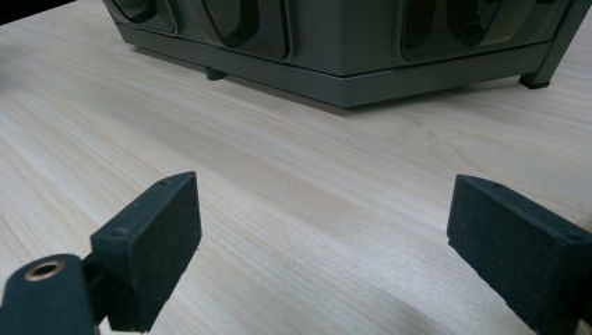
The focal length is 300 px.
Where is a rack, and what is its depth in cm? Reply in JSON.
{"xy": [349, 69], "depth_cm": 14.2}
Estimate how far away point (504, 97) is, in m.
0.17
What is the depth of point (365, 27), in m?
0.13
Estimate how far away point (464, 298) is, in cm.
9.4
